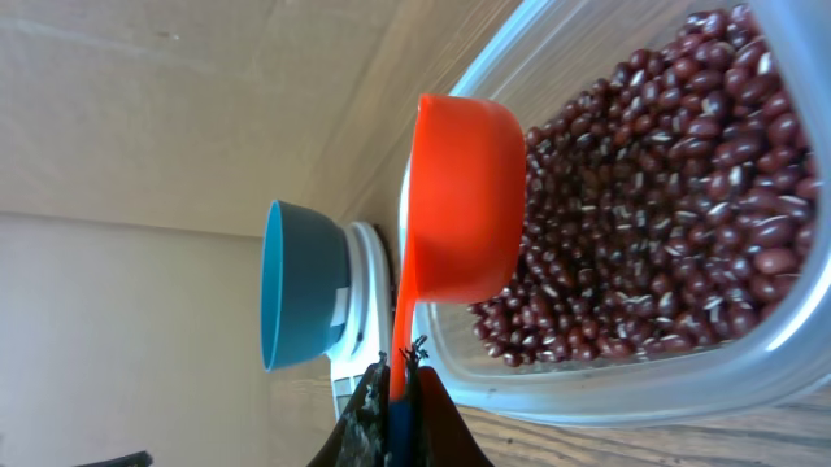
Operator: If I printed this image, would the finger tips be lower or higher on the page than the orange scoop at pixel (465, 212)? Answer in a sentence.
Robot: The finger tips are lower in the image.
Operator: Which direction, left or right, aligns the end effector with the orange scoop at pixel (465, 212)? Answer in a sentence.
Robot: The side of the gripper that the orange scoop at pixel (465, 212) is on is the right.
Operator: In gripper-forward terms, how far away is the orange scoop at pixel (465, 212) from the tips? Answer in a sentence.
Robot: The approach depth from the fingertips to the orange scoop at pixel (465, 212) is about 2.0 centimetres.
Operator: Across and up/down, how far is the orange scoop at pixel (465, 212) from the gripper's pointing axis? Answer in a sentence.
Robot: In the gripper's own frame, pointing the fingers straight at the orange scoop at pixel (465, 212) calls for a shift of 1.2 centimetres to the right and 3.4 centimetres up.
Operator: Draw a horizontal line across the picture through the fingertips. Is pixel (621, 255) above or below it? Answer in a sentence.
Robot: Pixel (621, 255) appears above the fingertips in the picture.
